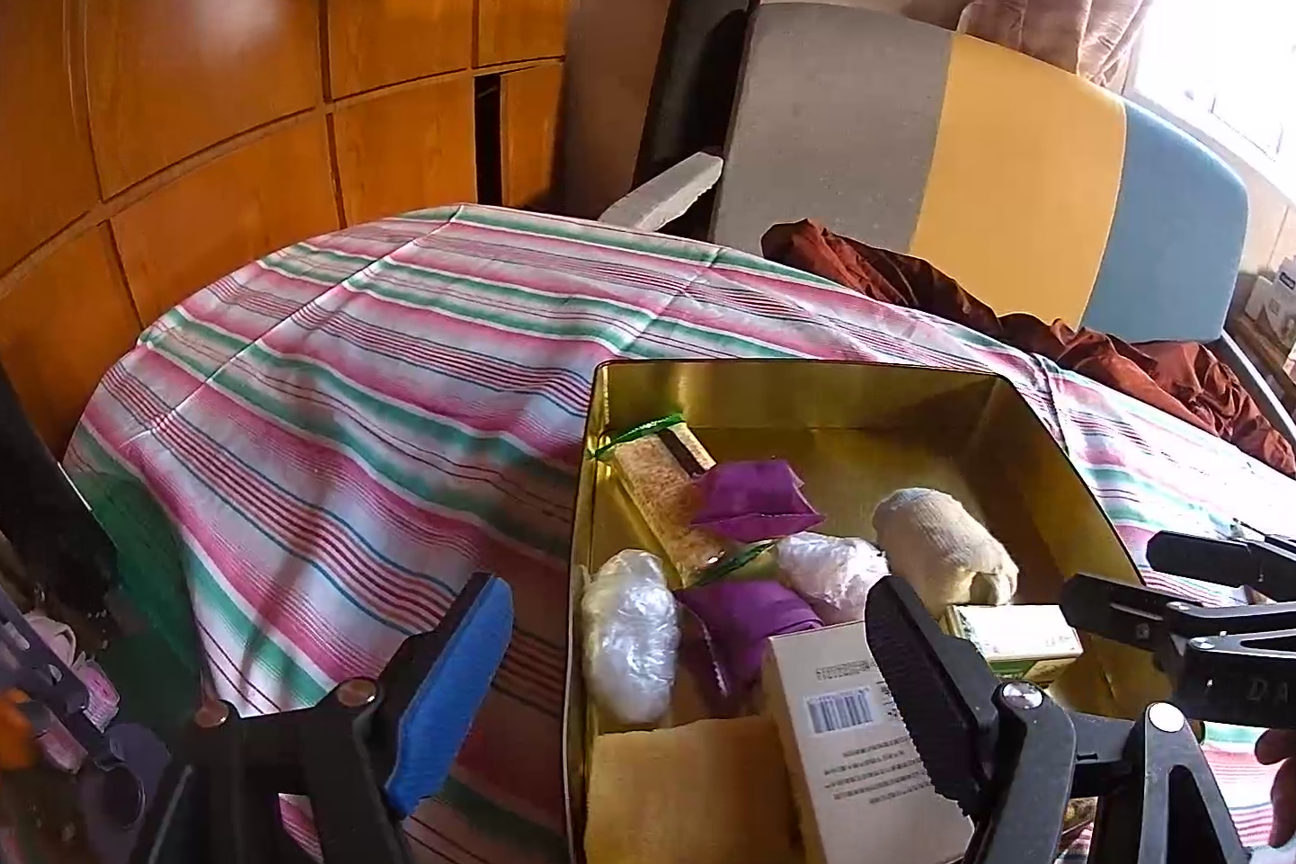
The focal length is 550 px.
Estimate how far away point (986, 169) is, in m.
0.807
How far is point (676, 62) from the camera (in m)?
0.946
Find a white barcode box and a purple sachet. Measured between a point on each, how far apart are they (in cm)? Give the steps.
White barcode box: at (877, 824), depth ≈ 12.8 cm
Purple sachet: at (747, 500), depth ≈ 23.7 cm
Gap across the image ≈ 9.4 cm
Depth gap = 23.7 - 12.8 = 10.9 cm
Distance = √(gap across the image² + depth gap²) = √(9.4² + 10.9²) = 14.4 cm
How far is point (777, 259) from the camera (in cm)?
58.6
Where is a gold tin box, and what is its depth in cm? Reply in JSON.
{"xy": [862, 431], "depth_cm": 35.9}
